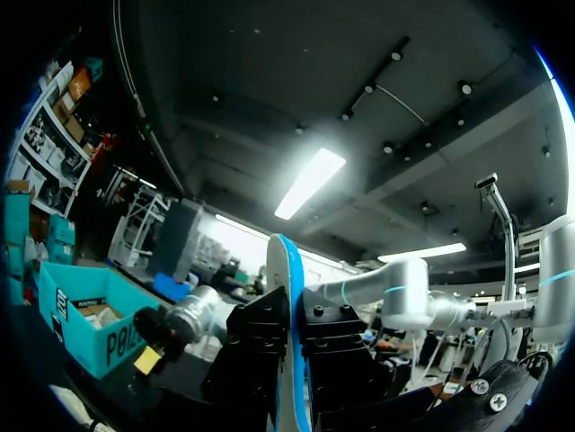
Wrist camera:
**Question:** What is the true 3D distance from the insole at 287,269 to pixel 436,241, in meters?
**Answer:** 4.27 meters

**Question:** Work out how far the insole at 287,269 is from the camera's viewpoint. [meters]
**Answer:** 0.11 meters

**Question:** Okay, pixel 154,144 versus pixel 147,188: which one's closer to the camera?
**Answer:** pixel 154,144

**Question:** Guess how far pixel 224,133 is from the lens. [meters]
**Answer:** 2.54 meters

